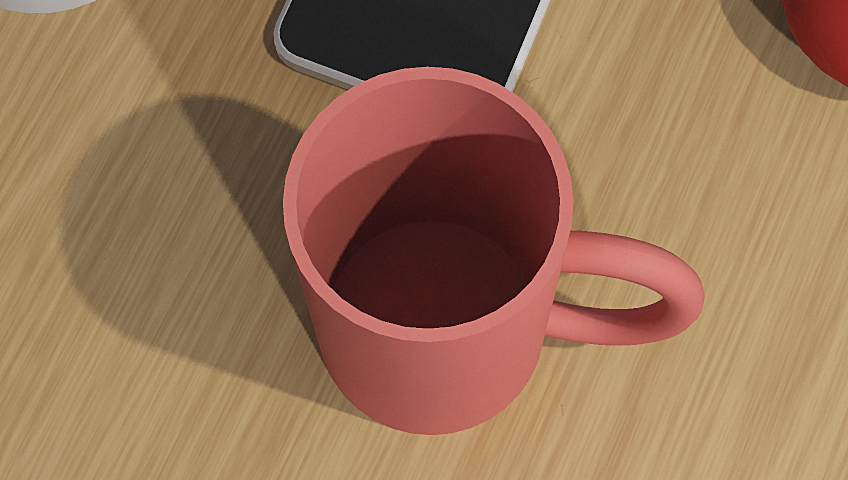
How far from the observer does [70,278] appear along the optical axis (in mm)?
478

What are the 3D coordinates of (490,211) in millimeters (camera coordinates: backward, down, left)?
(-453, -8, -18)

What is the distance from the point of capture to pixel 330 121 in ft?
1.23

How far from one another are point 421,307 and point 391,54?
0.254 ft

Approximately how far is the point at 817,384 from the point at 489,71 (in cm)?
13.1

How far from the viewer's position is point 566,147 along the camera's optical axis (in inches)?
19.24

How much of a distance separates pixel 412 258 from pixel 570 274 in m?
0.05

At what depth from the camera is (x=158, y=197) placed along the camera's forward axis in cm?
48.5

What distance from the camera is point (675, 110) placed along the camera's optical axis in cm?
49.2

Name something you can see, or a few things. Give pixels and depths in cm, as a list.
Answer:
- mug [451,247]: 47.6 cm

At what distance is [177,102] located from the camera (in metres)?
0.49

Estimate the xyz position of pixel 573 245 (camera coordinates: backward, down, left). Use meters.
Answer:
(-0.382, 0.001, -0.035)

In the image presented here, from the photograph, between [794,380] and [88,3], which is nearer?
[794,380]

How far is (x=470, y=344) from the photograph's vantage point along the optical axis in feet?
1.21

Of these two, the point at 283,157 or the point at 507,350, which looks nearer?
the point at 507,350

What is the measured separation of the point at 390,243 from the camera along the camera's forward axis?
1.562 ft

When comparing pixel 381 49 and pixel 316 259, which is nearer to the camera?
pixel 316 259
